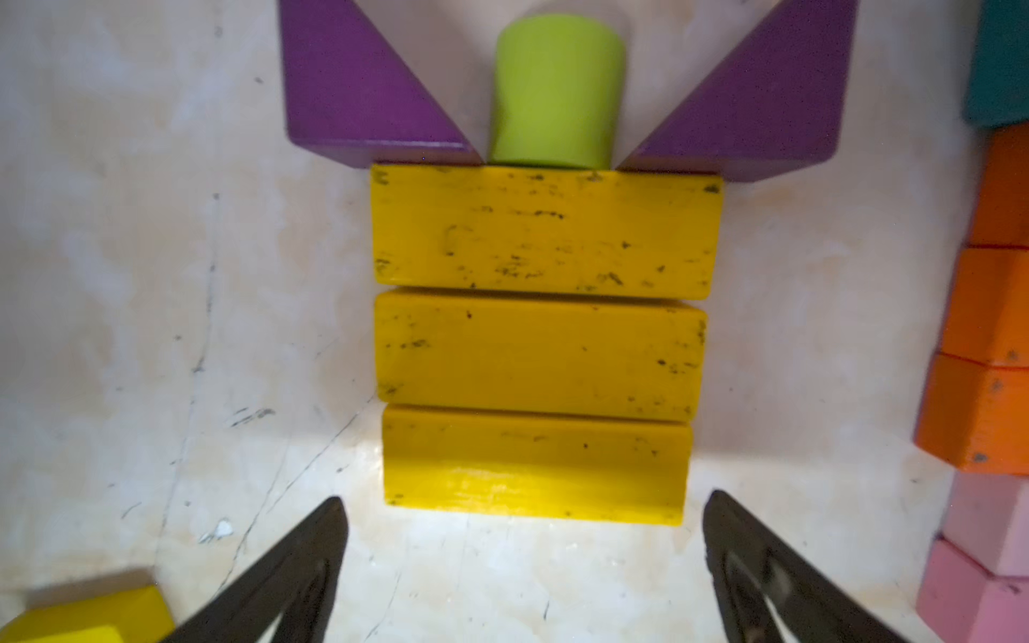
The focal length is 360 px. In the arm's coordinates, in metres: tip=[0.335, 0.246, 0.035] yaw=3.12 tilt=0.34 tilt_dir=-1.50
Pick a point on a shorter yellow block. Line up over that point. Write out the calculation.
Shorter yellow block: pixel (462, 461)
Going straight down, the gripper lands at: (517, 502)
Gap right in the image: about -0.015 m
Gap up in the image: about 0.012 m
Image right, in the arm's axes = (cos(yaw), sin(yaw)) = (cos(3.12), sin(3.12)) = (-1.000, 0.022)
Image up, in the arm's axes = (-sin(yaw), cos(yaw)) = (-0.022, -1.000)
Move = gap right * image right + gap up * image up = -0.015 * (-1.000, 0.022) + 0.012 * (-0.022, -1.000) = (0.015, -0.012) m
Goal = tip + move = (0.335, 0.246) + (0.015, -0.012) = (0.350, 0.234) m
Distance to move = sqrt(0.015^2 + (-0.012)^2) = 0.019 m
Already lined up (within 0.02 m)? 0.019 < 0.02, so yes
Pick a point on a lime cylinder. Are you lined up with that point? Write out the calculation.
Lime cylinder: pixel (559, 54)
Going straight down, the gripper lands at: (517, 502)
Gap right in the image: about 0.011 m
Gap up in the image: about 0.110 m
Image right, in the arm's axes = (cos(yaw), sin(yaw)) = (cos(3.12), sin(3.12)) = (-1.000, 0.022)
Image up, in the arm's axes = (-sin(yaw), cos(yaw)) = (-0.022, -1.000)
Move = gap right * image right + gap up * image up = 0.011 * (-1.000, 0.022) + 0.110 * (-0.022, -1.000) = (-0.013, -0.110) m
Goal = tip + move = (0.335, 0.246) + (-0.013, -0.110) = (0.322, 0.136) m
Distance to move = sqrt((-0.013)^2 + (-0.110)^2) = 0.111 m
Lined up (within 0.02 m)? 0.111 >= 0.02, so no
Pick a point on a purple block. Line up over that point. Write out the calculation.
Purple block: pixel (755, 126)
Going straight down, the gripper lands at: (517, 502)
Gap right in the image: about 0.050 m
Gap up in the image: about 0.090 m
Image right, in the arm's axes = (cos(yaw), sin(yaw)) = (cos(3.12), sin(3.12)) = (-1.000, 0.022)
Image up, in the arm's axes = (-sin(yaw), cos(yaw)) = (-0.022, -1.000)
Move = gap right * image right + gap up * image up = 0.050 * (-1.000, 0.022) + 0.090 * (-0.022, -1.000) = (-0.052, -0.089) m
Goal = tip + move = (0.335, 0.246) + (-0.052, -0.089) = (0.283, 0.157) m
Distance to move = sqrt((-0.052)^2 + (-0.089)^2) = 0.103 m
Already lined up (within 0.02 m)? 0.103 >= 0.02, so no
